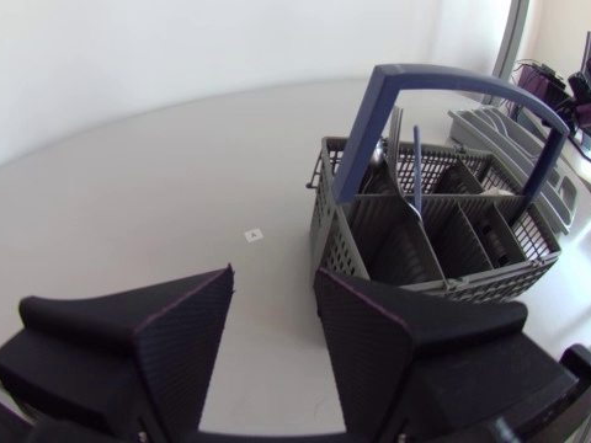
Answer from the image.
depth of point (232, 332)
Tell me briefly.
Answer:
Looks like 23.0 cm.
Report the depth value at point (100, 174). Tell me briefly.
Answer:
Depth: 34.6 cm.
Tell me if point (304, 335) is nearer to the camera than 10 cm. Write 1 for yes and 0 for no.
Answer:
0
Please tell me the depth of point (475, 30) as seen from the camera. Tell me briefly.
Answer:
I'd say 79.0 cm.
